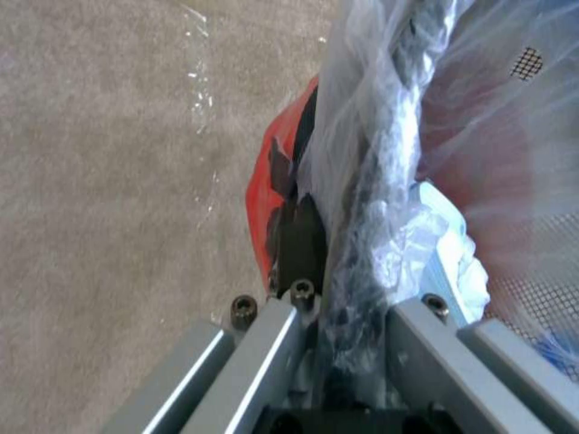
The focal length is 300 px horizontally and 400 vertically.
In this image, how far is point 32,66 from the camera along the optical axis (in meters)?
0.421

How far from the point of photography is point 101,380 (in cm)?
41.3

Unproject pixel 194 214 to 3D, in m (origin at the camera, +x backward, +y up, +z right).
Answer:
(-0.498, 0.004, -0.159)

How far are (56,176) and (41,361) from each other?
0.621ft

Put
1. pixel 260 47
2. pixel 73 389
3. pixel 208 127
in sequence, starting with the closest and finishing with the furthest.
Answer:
pixel 73 389 < pixel 208 127 < pixel 260 47

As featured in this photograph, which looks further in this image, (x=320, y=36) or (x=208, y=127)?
(x=320, y=36)

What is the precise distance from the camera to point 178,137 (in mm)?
501

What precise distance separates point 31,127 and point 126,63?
0.495 ft

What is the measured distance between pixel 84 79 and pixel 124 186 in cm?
13.6

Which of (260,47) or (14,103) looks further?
(260,47)

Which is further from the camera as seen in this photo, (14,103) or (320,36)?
(320,36)

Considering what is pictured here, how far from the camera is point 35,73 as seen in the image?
42.1cm

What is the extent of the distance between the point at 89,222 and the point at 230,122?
0.258m

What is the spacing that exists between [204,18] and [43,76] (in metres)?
0.266

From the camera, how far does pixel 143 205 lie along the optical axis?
464mm

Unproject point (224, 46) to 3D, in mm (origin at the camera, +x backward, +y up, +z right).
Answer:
(-560, 245, -123)

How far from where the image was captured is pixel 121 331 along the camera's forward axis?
43.0 cm

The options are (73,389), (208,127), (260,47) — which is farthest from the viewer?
(260,47)

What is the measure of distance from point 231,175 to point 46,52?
0.991 ft

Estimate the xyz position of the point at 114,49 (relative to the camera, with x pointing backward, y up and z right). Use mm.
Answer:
(-473, 205, -281)

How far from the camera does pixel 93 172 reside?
439 mm

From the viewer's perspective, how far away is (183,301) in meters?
0.472

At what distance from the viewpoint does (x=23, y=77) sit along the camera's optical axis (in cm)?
41.4
